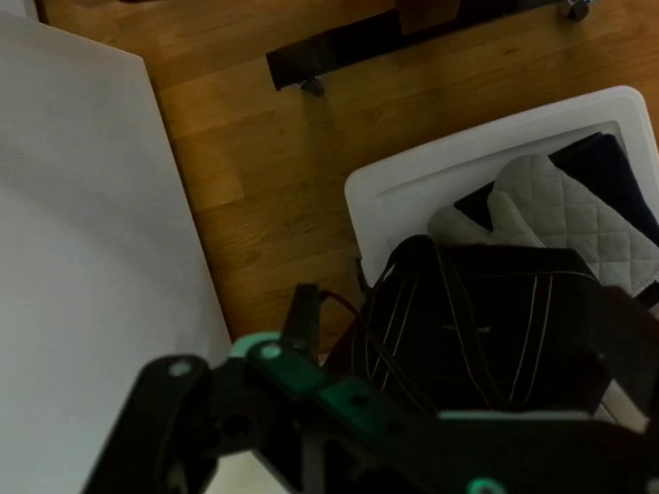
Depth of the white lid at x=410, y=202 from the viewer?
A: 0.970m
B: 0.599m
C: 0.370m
A
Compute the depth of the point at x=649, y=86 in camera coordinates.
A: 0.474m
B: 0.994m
B
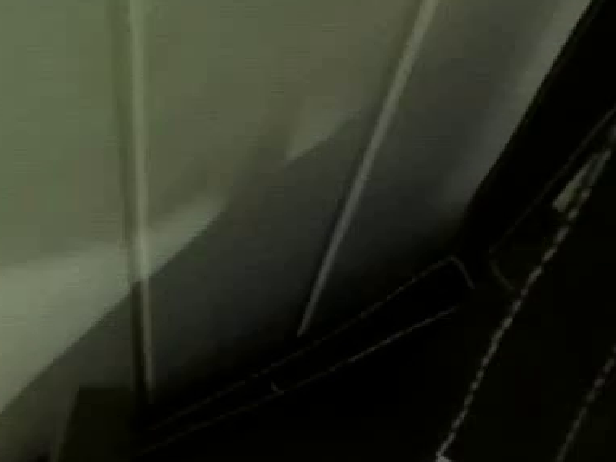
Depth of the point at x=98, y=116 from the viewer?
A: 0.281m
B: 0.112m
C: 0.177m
A
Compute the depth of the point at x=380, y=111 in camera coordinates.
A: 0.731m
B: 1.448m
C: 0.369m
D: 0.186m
C
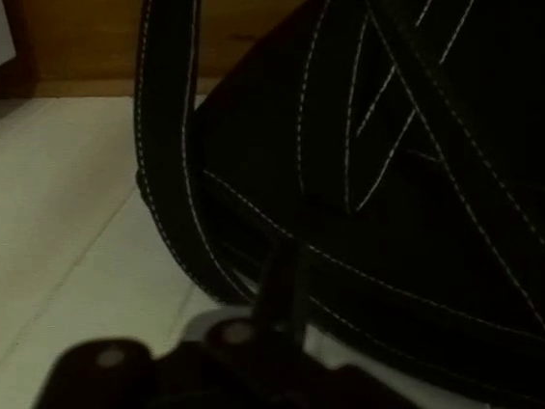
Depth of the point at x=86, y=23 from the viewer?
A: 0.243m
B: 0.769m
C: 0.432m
B
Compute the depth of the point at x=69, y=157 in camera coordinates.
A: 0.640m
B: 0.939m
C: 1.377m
A
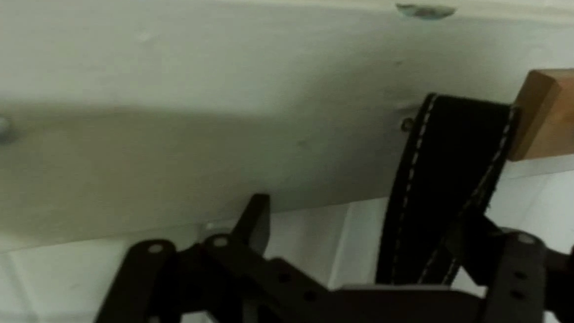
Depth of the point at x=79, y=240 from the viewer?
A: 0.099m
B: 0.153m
B
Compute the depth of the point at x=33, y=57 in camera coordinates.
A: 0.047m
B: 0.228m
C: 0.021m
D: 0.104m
D
